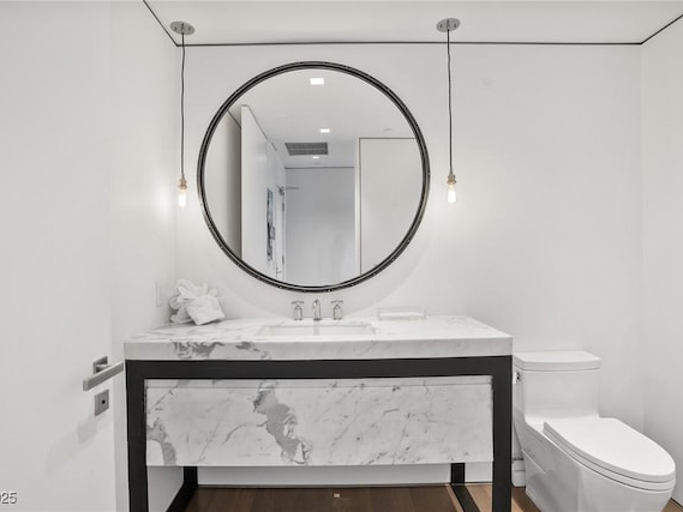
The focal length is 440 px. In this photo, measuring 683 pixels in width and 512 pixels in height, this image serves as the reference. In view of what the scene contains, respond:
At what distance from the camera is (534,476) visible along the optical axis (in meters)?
2.14

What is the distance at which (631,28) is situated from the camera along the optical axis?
2191 mm

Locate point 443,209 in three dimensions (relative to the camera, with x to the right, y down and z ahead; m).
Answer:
(0.54, -0.25, 2.32)

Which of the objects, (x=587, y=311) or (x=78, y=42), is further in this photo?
(x=587, y=311)

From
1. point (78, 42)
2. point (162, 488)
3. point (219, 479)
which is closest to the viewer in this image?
point (78, 42)

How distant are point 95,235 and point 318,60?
1669 mm

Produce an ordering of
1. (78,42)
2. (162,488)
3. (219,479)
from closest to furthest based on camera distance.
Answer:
(78,42) < (162,488) < (219,479)

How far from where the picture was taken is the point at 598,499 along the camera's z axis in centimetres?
171

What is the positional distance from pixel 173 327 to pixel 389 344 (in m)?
1.00

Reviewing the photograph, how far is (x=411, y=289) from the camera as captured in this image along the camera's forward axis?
2.32 metres

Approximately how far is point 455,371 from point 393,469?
882 millimetres

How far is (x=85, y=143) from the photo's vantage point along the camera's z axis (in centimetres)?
99

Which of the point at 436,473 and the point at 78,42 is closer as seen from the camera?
the point at 78,42

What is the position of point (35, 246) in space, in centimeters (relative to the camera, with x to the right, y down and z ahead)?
(-65, -2, 91)

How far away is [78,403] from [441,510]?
1779 mm

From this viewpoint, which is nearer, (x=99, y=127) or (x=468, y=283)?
(x=99, y=127)

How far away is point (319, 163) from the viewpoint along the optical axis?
2262mm

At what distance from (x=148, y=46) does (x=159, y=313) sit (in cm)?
121

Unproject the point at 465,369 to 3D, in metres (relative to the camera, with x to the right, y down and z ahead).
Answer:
(0.49, 0.45, 1.74)

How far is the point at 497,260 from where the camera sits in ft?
7.68

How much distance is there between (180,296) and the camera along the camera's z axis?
2.10 meters

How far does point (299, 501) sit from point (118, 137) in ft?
6.10

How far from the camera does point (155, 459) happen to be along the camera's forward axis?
168 centimetres
